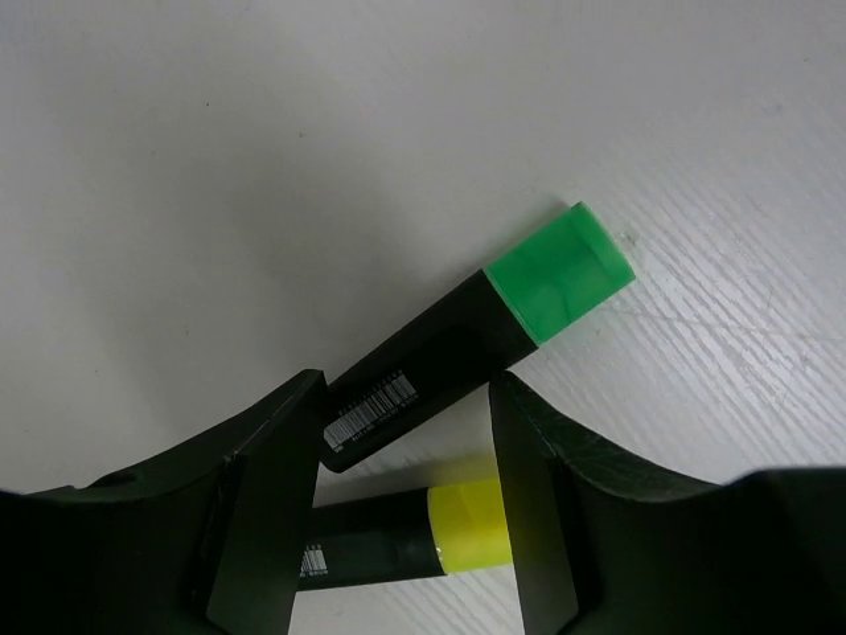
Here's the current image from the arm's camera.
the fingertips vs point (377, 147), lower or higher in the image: Lower.
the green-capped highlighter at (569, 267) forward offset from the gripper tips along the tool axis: 1.7cm.
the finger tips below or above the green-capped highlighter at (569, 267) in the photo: Below.
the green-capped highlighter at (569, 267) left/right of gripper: Right.
